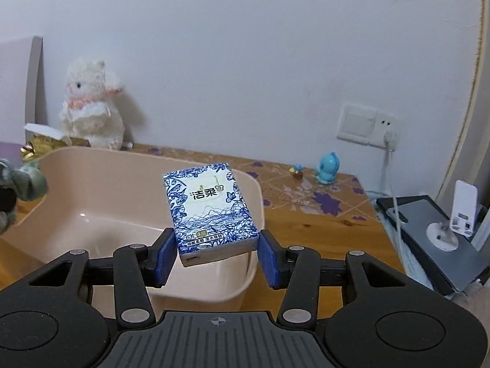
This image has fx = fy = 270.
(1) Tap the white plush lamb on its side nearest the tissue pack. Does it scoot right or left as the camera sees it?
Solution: Left.
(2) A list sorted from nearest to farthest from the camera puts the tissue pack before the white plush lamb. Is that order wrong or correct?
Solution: Correct.
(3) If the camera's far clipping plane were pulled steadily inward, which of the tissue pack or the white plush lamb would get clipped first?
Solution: The white plush lamb.
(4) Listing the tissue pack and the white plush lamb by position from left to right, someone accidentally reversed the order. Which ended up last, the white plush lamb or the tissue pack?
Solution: The white plush lamb.
